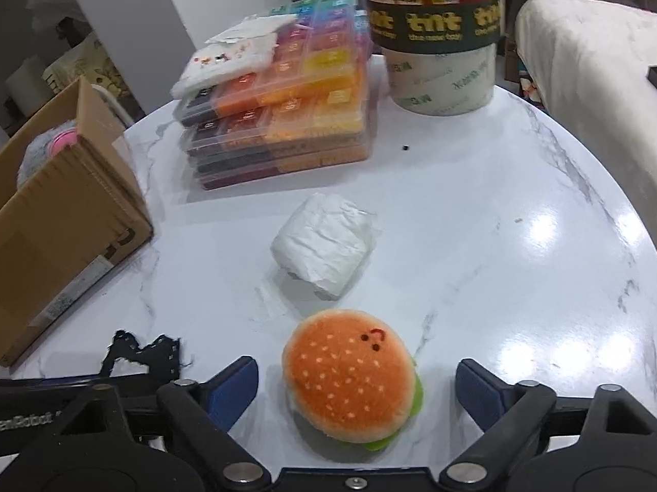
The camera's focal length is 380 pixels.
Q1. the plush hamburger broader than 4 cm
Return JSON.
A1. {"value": true}

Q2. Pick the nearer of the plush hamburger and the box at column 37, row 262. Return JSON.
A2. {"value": "plush hamburger"}

